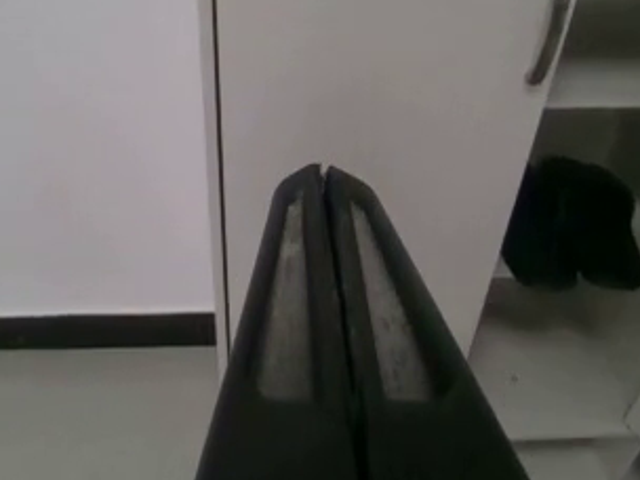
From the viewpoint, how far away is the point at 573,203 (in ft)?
2.94

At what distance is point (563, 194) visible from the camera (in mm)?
899

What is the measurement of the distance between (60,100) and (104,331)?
1.464ft

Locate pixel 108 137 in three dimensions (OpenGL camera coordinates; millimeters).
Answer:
(-292, 140, -915)

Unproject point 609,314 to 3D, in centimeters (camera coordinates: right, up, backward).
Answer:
(41.7, -10.8, -103.5)

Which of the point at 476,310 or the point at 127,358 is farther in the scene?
the point at 127,358

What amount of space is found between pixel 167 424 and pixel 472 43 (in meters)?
0.80

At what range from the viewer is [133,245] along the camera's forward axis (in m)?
1.05

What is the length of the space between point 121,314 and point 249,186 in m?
0.62

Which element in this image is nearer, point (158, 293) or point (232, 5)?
point (232, 5)

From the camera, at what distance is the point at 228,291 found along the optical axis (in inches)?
26.86

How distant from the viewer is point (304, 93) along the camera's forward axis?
54.9 centimetres

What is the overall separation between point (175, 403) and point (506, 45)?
81.0 centimetres

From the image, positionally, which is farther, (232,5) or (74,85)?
(74,85)

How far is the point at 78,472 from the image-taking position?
1.02 meters

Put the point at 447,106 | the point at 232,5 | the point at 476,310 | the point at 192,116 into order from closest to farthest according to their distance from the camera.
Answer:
the point at 232,5
the point at 447,106
the point at 476,310
the point at 192,116

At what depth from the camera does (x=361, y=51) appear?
53.2cm

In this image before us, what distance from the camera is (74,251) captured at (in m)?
1.04

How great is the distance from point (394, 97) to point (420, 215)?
0.14m

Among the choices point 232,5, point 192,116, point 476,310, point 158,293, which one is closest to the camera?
point 232,5

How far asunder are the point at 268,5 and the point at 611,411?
77.7cm

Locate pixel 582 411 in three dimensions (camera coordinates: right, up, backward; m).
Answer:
(0.360, -0.237, -0.986)

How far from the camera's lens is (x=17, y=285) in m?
1.08
